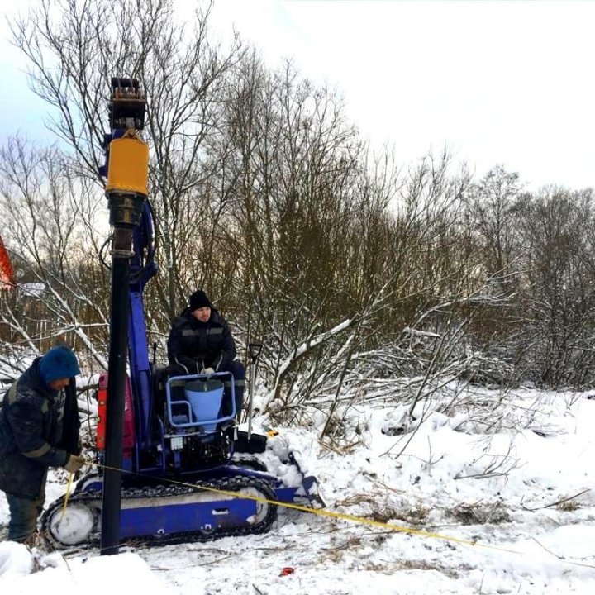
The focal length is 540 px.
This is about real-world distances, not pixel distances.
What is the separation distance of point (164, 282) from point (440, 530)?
5864 mm

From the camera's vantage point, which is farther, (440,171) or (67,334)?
(440,171)

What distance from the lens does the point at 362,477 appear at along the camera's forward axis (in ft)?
18.0

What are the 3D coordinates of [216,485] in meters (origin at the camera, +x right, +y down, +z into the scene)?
(-0.69, 1.59, 4.53)

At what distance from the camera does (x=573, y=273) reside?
20.1 m

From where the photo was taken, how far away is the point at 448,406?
26.4 feet

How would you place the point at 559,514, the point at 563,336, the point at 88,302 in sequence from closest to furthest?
the point at 559,514
the point at 88,302
the point at 563,336

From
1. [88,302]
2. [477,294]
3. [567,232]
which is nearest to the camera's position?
[88,302]

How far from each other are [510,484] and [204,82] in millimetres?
7534

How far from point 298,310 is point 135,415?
16.1 feet

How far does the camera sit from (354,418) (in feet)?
25.0

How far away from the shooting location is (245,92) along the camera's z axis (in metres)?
10.8

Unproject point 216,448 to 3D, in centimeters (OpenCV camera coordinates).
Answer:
(-72, 133, 471)

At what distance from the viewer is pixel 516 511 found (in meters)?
4.91

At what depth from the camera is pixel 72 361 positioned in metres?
3.97

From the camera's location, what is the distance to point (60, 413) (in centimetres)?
421

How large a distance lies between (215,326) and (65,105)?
5.23 meters

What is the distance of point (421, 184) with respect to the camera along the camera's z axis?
1070 cm

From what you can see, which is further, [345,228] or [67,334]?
[345,228]

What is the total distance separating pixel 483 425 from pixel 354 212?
15.6ft

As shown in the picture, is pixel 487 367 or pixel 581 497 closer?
pixel 581 497

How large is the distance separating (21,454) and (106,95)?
6.13m

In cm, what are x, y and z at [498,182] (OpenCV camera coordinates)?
(1308, -749, 3481)
